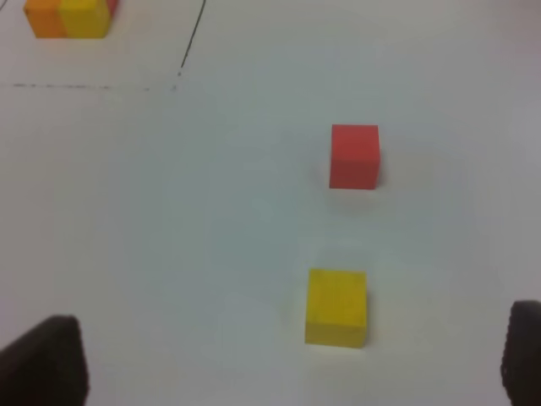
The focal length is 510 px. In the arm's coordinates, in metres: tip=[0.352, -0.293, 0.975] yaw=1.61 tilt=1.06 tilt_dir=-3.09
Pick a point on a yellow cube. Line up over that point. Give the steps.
Yellow cube: pixel (336, 308)
Going straight down, the gripper lands: below the image
Gap right in the image ≈ 0.037 m
Gap up in the image ≈ 0.110 m
Image right, in the arm's axes = (cos(yaw), sin(yaw)) = (cos(1.61), sin(1.61)) = (-0.039, 0.999)
Image up, in the arm's axes = (-sin(yaw), cos(yaw)) = (-0.999, -0.039)
Move = gap right · image right + gap up · image up = 0.037 · (-0.039, 0.999) + 0.110 · (-0.999, -0.039) = (-0.111, 0.033) m
New position = tip + move = (0.352, -0.293) + (-0.111, 0.033) = (0.241, -0.260) m
Length of the move = √((-0.111)² + 0.033²) = 0.116 m
Lined up before moving (within 0.02 m)? 0.116 ≥ 0.02, so no
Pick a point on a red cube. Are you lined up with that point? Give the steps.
Red cube: pixel (354, 156)
Going straight down, the gripper lands: below the image
Gap right in the image ≈ 0.065 m
Gap up in the image ≈ 0.248 m
Image right, in the arm's axes = (cos(yaw), sin(yaw)) = (cos(1.61), sin(1.61)) = (-0.039, 0.999)
Image up, in the arm's axes = (-sin(yaw), cos(yaw)) = (-0.999, -0.039)
Move = gap right · image right + gap up · image up = 0.065 · (-0.039, 0.999) + 0.248 · (-0.999, -0.039) = (-0.250, 0.055) m
New position = tip + move = (0.352, -0.293) + (-0.250, 0.055) = (0.102, -0.238) m
Length of the move = √((-0.250)² + 0.055²) = 0.256 m
Lined up (within 0.02 m)? 0.256 ≥ 0.02, so no
